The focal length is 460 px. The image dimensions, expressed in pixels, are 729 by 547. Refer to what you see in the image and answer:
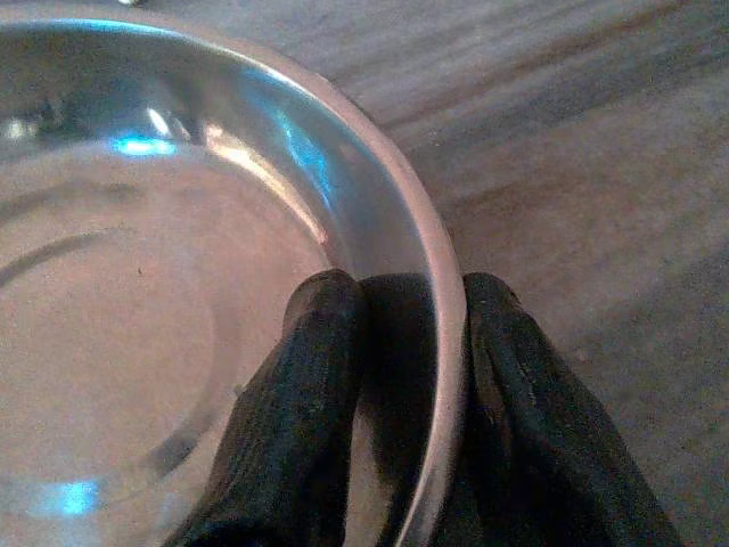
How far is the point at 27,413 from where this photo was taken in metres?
0.10

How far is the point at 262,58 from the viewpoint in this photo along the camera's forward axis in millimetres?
108

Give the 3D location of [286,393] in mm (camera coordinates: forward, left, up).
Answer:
(63, 11, -17)

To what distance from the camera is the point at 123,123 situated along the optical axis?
0.13 meters

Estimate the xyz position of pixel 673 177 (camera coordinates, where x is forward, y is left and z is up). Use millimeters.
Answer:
(118, -80, 23)

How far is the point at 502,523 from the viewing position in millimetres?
65

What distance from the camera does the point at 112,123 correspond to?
5.18 inches

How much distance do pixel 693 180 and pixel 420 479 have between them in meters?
0.10

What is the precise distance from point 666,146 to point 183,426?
14.0 cm

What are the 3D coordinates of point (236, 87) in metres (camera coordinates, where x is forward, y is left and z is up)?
(0.116, 0.032, 0.045)

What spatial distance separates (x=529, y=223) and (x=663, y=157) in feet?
0.14

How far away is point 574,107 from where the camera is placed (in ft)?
0.45

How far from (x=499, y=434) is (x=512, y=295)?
2.8cm

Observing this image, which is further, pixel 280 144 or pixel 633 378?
pixel 280 144

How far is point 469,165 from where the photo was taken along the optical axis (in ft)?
0.41

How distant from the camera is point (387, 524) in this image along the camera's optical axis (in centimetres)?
7.0

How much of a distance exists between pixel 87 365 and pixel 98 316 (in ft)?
0.04

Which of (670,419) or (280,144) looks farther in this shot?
(280,144)

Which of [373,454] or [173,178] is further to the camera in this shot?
[173,178]

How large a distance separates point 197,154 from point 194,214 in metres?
0.02

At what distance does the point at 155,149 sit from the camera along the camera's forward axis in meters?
0.13
